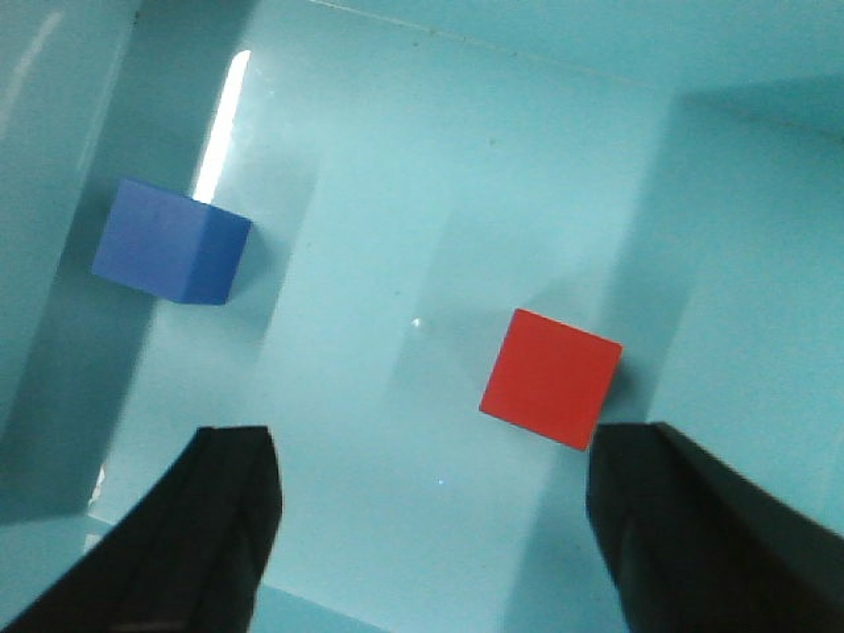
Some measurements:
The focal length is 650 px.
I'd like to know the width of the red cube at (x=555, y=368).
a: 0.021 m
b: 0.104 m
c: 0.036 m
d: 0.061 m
c: 0.036 m
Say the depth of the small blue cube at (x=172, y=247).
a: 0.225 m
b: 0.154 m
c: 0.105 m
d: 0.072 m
a: 0.225 m
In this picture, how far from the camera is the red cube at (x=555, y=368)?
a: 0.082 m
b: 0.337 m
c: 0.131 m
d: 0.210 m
d: 0.210 m
